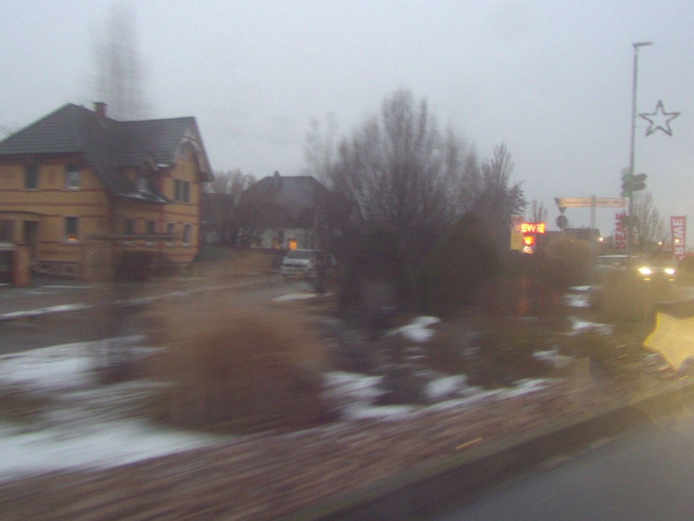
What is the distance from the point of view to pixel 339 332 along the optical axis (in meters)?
10.3

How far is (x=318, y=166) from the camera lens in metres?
17.5

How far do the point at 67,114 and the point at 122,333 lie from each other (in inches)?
102

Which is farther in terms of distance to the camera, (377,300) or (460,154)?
(460,154)

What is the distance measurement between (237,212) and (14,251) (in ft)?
68.2

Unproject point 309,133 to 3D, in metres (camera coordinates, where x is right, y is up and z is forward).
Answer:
(-1.24, 4.06, 17.60)

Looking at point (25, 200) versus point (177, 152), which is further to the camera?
point (177, 152)

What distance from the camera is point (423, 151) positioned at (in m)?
17.3

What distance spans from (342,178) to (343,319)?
8633mm

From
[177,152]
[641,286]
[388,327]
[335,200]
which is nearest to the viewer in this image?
[388,327]

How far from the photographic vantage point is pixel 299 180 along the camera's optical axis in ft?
58.7

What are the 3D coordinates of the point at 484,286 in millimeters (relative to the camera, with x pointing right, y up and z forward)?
(2502, -452, 10029)

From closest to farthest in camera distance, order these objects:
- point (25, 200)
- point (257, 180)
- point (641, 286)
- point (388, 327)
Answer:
point (388, 327), point (641, 286), point (25, 200), point (257, 180)

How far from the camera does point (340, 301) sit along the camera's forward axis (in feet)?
31.0

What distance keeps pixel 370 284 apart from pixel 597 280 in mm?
7520

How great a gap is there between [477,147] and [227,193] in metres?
32.3

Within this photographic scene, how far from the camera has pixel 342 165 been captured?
1721 cm

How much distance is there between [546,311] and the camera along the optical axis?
9.11 m

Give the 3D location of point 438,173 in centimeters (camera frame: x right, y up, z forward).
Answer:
(295, 273, 1754)

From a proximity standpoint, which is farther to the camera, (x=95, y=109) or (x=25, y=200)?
(x=25, y=200)

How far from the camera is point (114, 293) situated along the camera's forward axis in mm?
6108

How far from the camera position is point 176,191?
34.2 metres

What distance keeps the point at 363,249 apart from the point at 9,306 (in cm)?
1148
